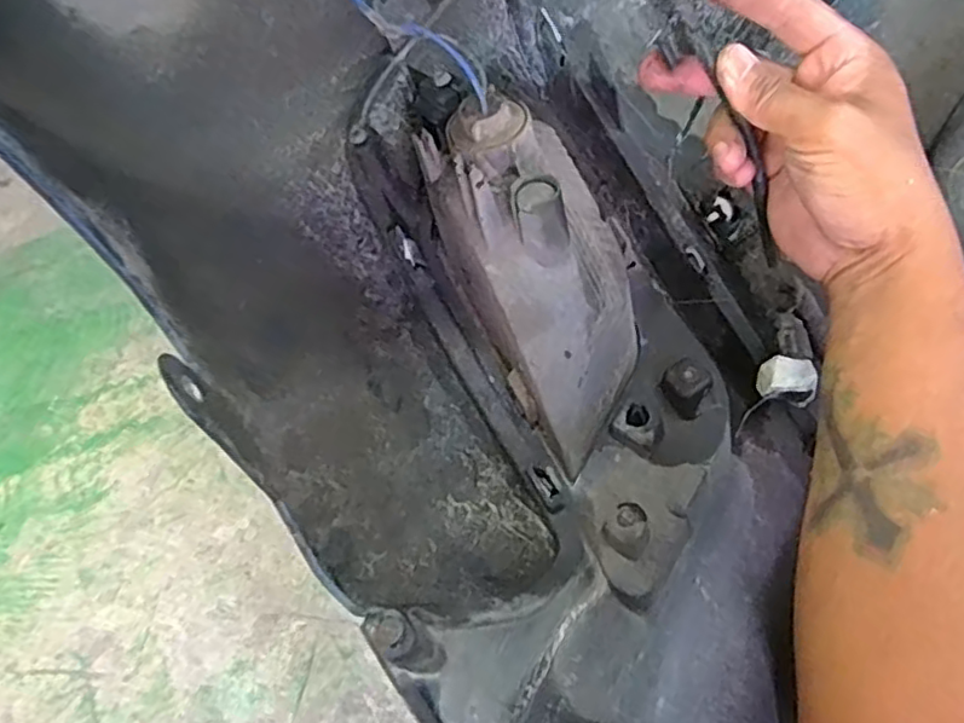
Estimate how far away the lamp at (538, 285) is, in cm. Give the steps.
Edge pixels: (453, 112), (609, 420)
Physical size ~ 17.5 cm
Size in pixels = sqrt((609 - 453)**2 + (420 - 112)**2) = 345 px
Focal length ~ 710 px
Distance from the camera = focal length * physical size / size in pixels = 710 * 17.5 / 345 = 36.0 cm
